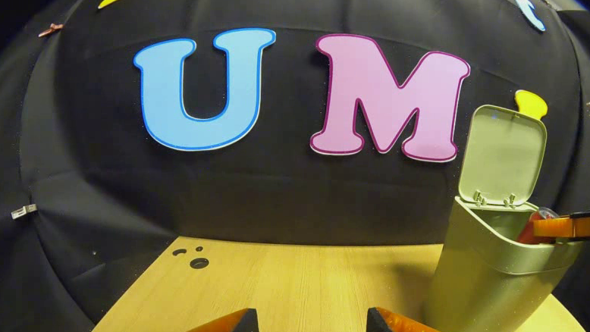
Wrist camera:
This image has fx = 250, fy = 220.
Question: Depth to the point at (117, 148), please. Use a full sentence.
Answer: Looking through the camera, the point at (117, 148) is about 48.7 centimeters away.

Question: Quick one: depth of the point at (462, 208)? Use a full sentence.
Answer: From the lens, the point at (462, 208) is about 30.8 centimeters away.

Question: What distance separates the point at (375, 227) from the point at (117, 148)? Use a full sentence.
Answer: The point at (375, 227) and the point at (117, 148) sit about 70.4 centimeters from each other.

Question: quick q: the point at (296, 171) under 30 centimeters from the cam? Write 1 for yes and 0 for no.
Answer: 0

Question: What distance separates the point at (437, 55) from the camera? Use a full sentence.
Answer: The point at (437, 55) appears at a camera distance of 41.3 centimeters.

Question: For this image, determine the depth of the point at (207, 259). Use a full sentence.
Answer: The point at (207, 259) lies at roughly 59.4 centimeters from the camera.

